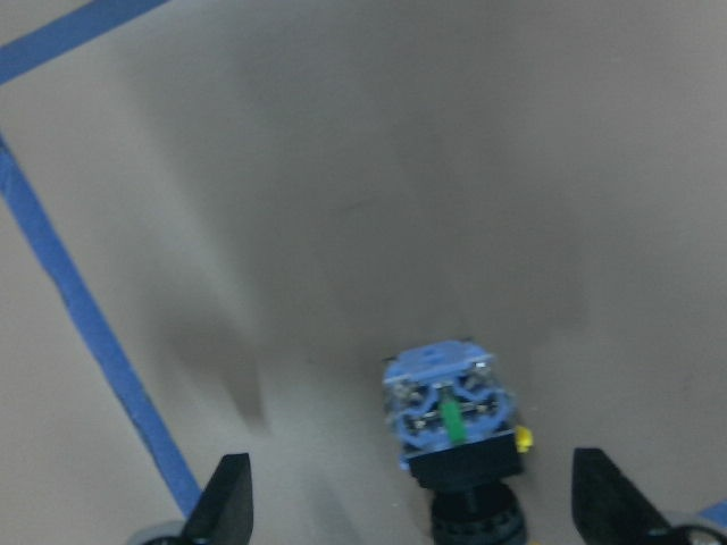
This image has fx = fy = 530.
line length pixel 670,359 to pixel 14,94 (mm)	230
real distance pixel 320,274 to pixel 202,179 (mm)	48
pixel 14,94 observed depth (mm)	163
